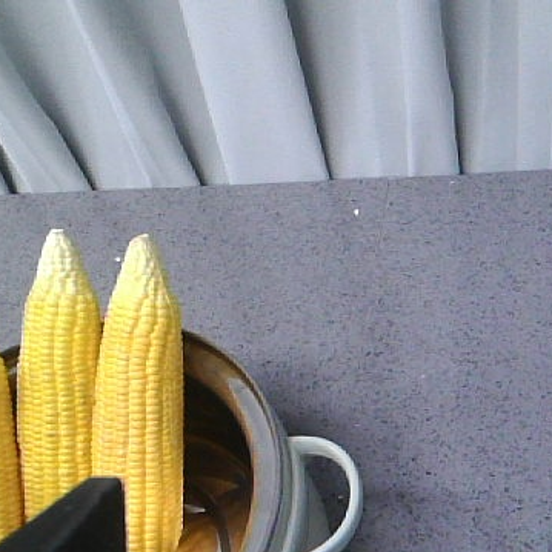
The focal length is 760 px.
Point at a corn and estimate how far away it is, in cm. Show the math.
Location: (137, 434)
Endpoints: (96, 404), (182, 404)
Size in pixels = 182 − 96 = 86 px
Actual size ≈ 4.4 cm
Depth = focal length × actual size / size in pixels = 760 × 4.4 / 86 = 38.9 cm
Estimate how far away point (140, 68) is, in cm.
65.7
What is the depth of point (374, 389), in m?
0.558
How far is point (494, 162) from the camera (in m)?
0.693
